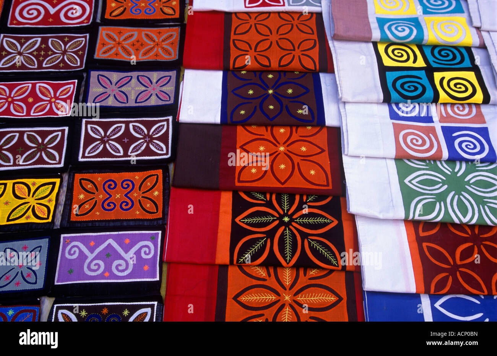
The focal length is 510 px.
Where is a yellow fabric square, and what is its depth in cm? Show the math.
Location: (458, 87)
Endpoints: (435, 80), (482, 93)
Apparent size = sqrt((482 - 435)^2 + (93 - 80)^2) = 49 px
Real size ≈ 12.2 cm
Depth = focal length * real size / apparent size = 510 * 12.2 / 49 = 127.0 cm
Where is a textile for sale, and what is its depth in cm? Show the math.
Location: (261, 293)
Endpoints: (165, 293), (361, 296)
Apparent size = sqrt((361 - 165)^2 + (296 - 293)^2) = 196 px
Real size ≈ 42.8 cm
Depth = focal length * real size / apparent size = 510 * 42.8 / 196 = 111.4 cm
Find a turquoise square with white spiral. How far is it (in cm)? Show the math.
Location: (400, 30)
Endpoints: (378, 26), (424, 33)
Apparent size = sqrt((424 - 378)^2 + (33 - 26)^2) = 47 px
Real size ≈ 12.1 cm
Depth = focal length * real size / apparent size = 510 * 12.1 / 47 = 131.3 cm
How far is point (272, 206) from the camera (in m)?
1.18
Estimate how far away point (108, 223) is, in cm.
119.6
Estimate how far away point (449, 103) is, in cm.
126.8
